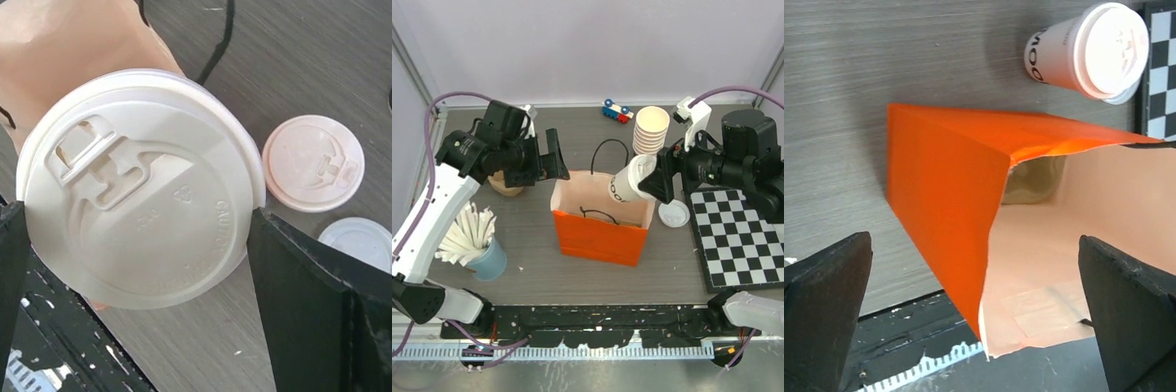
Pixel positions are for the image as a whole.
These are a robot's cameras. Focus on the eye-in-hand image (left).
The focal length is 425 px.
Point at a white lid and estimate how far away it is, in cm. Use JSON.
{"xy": [140, 187], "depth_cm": 14.0}
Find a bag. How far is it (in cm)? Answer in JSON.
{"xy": [67, 40], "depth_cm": 28.9}
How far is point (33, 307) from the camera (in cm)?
52.5
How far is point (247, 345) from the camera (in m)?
0.467
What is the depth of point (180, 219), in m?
0.142
